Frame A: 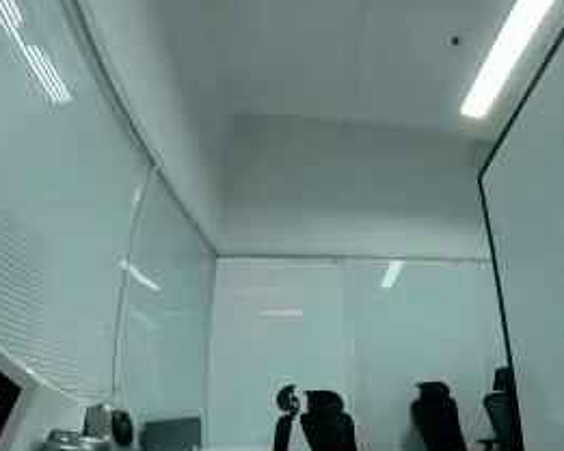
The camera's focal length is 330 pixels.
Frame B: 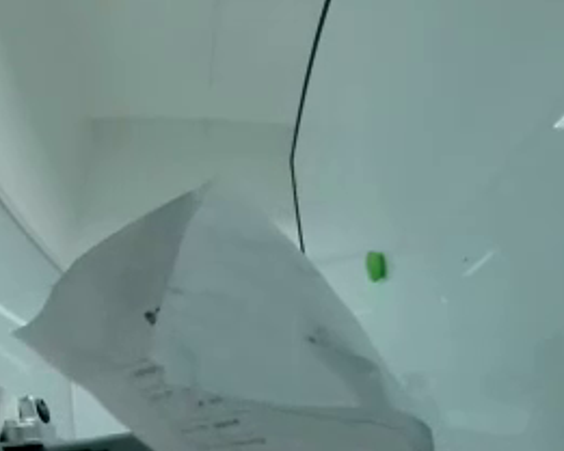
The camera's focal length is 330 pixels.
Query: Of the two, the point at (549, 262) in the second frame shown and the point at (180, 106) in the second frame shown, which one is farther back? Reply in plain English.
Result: The point at (180, 106) in the second frame shown, I'd say.
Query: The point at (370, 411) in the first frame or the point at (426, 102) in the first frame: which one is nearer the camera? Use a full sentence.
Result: The point at (370, 411) in the first frame is in front.
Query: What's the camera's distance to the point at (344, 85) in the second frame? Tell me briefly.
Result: It's 0.40 m away.
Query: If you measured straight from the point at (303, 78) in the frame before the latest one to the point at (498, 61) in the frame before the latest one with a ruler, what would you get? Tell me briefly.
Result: They're about 1.76 m apart.
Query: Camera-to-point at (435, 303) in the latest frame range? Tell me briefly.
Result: That's 0.17 m.
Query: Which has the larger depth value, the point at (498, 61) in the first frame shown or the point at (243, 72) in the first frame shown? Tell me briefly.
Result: The point at (243, 72) in the first frame shown.
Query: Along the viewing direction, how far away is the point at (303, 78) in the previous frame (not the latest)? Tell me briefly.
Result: I'd estimate 3.04 m.
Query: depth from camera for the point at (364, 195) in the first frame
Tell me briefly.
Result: I'd estimate 3.18 m.
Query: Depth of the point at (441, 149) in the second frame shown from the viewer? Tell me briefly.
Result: Roughly 0.18 m from the viewpoint.
